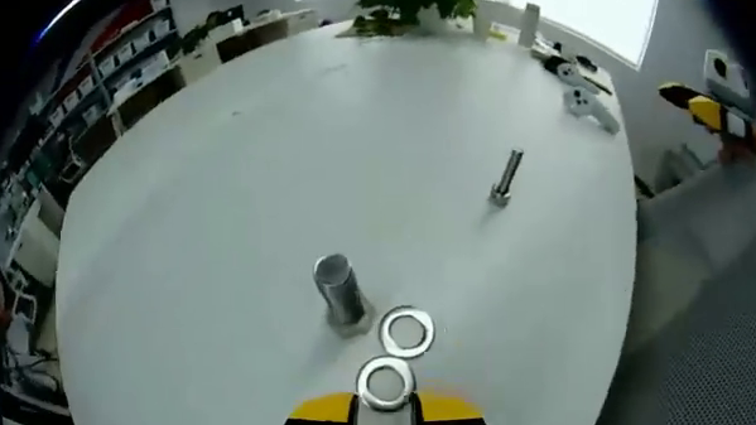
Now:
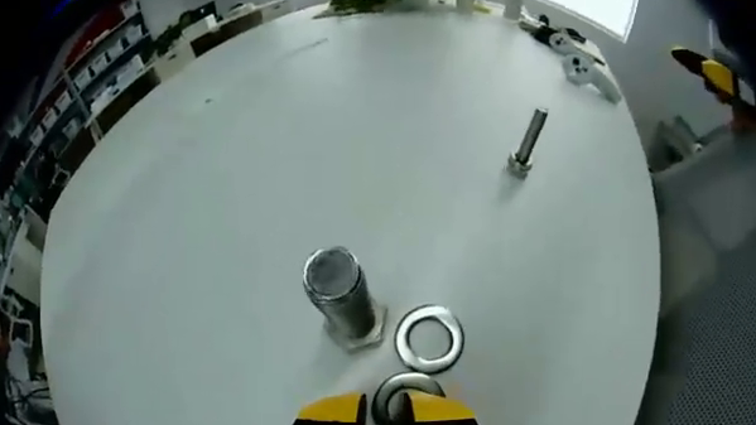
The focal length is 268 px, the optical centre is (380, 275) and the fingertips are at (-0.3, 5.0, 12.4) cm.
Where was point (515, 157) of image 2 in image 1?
[497, 188]
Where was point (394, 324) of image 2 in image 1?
[379, 318]
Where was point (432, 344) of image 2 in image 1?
[409, 336]
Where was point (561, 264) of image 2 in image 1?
[530, 282]
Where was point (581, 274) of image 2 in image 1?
[549, 292]
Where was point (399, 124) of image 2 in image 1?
[403, 152]
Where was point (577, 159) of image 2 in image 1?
[561, 189]
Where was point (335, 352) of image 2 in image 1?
[331, 337]
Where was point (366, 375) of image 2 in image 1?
[354, 356]
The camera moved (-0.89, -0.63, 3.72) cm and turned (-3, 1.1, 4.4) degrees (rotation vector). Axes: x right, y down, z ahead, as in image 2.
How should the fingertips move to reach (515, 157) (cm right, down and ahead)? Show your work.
Match in image 1: (497, 188)
Lens distortion: too large to triangulate
Depth ≈ 17.1 cm
Right of the camera ≈ 10.3 cm
Down from the camera ≈ -9.1 cm
From the fingertips = (right, down, depth) − fingertips = (10.3, -9.1, 17.1) − (-0.3, 5.0, 12.4) = (10.6, -14.1, 4.7) cm
Between the fingers? no
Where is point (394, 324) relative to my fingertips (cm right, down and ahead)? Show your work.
Match in image 1: (379, 318)
Lens distortion: small
With the camera's turn undone = (379, 318) rotated by (3, -1.1, -4.4) degrees = (377, 304)
Shift in y = 304 − 324 = -20 px
Pixels from centre = 304 − 275 = 29 px
Depth = (focal length × move down − pixels from centre × move ahead) / shift = (268 × (-0.63) − 29 × 3.72) / (-20) = (-168.84 − 107.88) / (-20) = -276.72 / (-20) = 13.8 cm
Right of the camera = (x − centre x) × depth / focal length = (394 − 380) × 13.8 / 268 = 0.7 cm
Down from the camera = (y − centre y) × depth / focal length = (324 − 275) × 13.8 / 268 = 2.5 cm
From the fingertips = (right, down, depth) − fingertips = (0.7, 2.5, 13.8) − (-0.3, 5.0, 12.4) = (1.0, -2.5, 1.4) cm
Between the fingers? no
